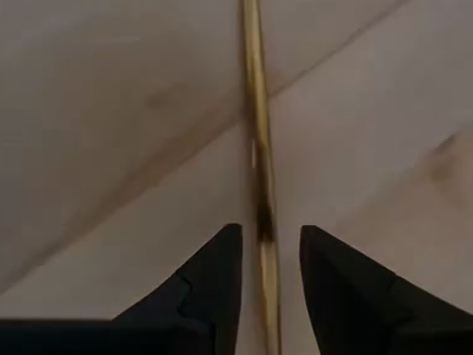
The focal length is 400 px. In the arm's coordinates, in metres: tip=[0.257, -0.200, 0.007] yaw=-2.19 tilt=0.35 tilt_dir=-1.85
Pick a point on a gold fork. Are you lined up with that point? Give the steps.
Gold fork: at (256, 136)
Where the gripper would land: (255, 225)
Error right in the image ≈ 0.000 m
Error up in the image ≈ 0.029 m
Image right, in the arm's axes = (cos(yaw), sin(yaw)) = (cos(-2.19), sin(-2.19)) = (-0.580, -0.814)
Image up, in the arm's axes = (-sin(yaw), cos(yaw)) = (0.814, -0.580)
Move = error right * image right + error up * image up = 0.000 * (-0.580, -0.814) + 0.029 * (0.814, -0.580) = (0.024, -0.017) m
New position = tip + move = (0.257, -0.200) + (0.024, -0.017) = (0.281, -0.217) m
Distance to move = sqrt(0.024^2 + (-0.017)^2) = 0.029 m
Lined up (within 0.02 m)? 0.029 >= 0.02, so no
